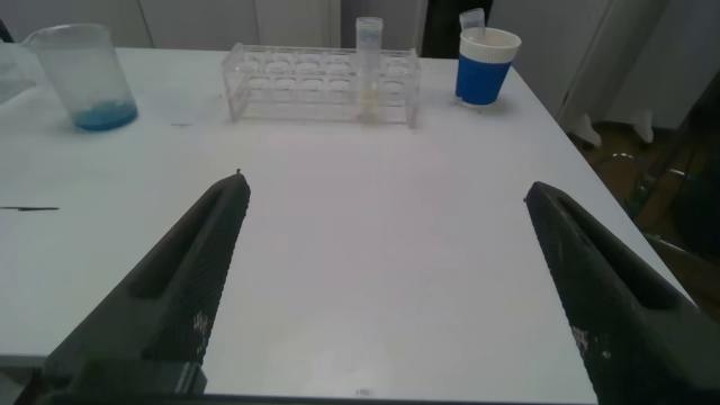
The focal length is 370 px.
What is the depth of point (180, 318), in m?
0.072
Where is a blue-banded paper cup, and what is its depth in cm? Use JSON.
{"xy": [488, 50], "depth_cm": 45.3}
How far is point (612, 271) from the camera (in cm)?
8.5
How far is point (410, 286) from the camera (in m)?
0.293
